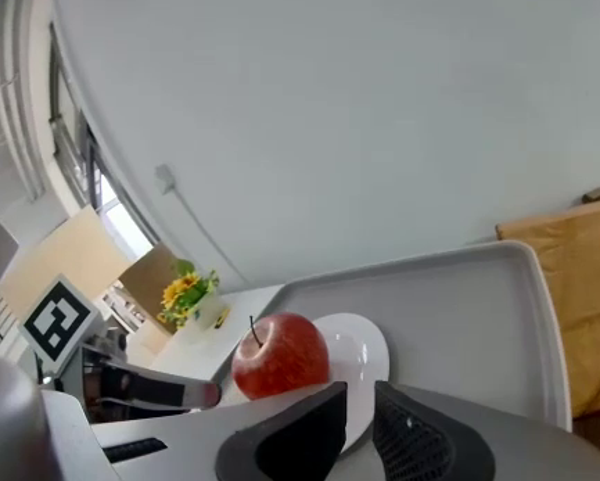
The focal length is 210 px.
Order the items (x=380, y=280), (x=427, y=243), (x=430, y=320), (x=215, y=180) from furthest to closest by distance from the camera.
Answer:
(x=215, y=180)
(x=427, y=243)
(x=380, y=280)
(x=430, y=320)

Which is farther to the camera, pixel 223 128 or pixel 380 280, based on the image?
pixel 223 128

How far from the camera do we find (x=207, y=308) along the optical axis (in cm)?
60.4

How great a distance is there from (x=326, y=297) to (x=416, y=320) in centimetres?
15.1

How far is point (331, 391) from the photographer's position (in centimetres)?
8.2

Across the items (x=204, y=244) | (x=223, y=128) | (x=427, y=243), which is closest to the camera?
(x=427, y=243)

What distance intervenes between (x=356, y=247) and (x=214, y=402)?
43.3cm

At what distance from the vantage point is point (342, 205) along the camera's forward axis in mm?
469

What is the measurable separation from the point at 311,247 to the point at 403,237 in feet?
0.843

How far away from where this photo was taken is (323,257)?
22.91 inches

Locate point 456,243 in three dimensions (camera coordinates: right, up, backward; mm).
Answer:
(322, 6, -360)

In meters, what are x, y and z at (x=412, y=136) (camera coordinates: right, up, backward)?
(0.184, 0.191, -0.323)

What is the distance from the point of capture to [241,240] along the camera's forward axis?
0.739 metres

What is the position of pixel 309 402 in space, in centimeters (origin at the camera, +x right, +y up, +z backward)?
(0.1, -6.7, -7.2)

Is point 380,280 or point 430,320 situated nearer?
point 430,320

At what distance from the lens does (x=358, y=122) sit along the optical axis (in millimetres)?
361

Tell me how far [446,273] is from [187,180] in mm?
788

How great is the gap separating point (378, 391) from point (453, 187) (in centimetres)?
38.7

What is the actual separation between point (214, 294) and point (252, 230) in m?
0.229

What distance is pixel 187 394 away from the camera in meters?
0.153

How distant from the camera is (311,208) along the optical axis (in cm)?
51.8

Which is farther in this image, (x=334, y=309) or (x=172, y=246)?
(x=172, y=246)

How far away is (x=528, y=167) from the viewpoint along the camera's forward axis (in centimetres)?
22.3
